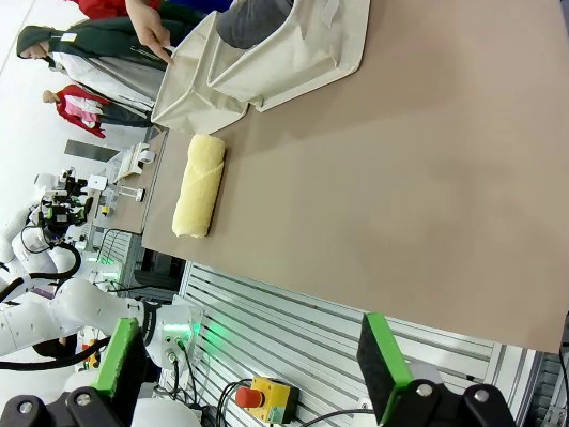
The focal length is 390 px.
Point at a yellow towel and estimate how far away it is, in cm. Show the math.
Pixel: (200, 186)
Endpoints: (188, 235), (210, 136)
Size in pixels = sqrt((210 - 188)**2 + (235 - 136)**2) = 101 px
True size ~ 21.0 cm
Depth = focal length * true size / size in pixels = 390 * 21.0 / 101 = 81.1 cm
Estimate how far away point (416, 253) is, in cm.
37.5
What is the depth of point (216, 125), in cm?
87.5
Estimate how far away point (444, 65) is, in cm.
38.4
